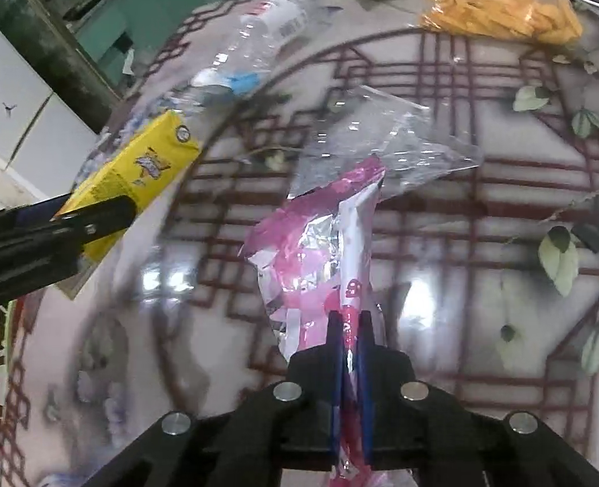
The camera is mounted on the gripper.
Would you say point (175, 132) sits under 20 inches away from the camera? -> Yes.
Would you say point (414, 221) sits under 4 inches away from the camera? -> No.
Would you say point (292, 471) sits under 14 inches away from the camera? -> Yes.
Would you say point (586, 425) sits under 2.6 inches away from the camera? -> No.
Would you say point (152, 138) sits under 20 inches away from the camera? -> Yes.
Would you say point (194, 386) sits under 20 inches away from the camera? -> Yes.
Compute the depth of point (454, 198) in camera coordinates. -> Somewhere near 8.0 inches.
